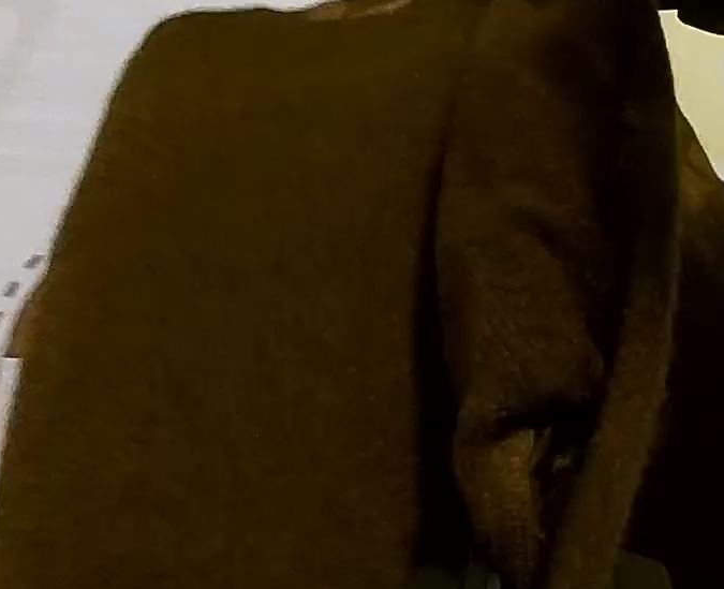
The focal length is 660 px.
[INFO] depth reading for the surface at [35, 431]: 16.1 centimetres.
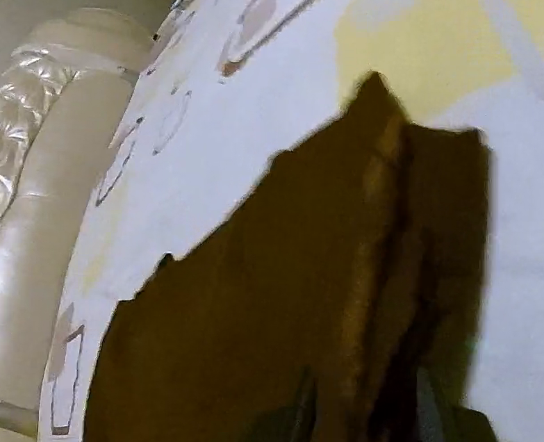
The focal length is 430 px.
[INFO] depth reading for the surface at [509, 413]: 11.3 centimetres.
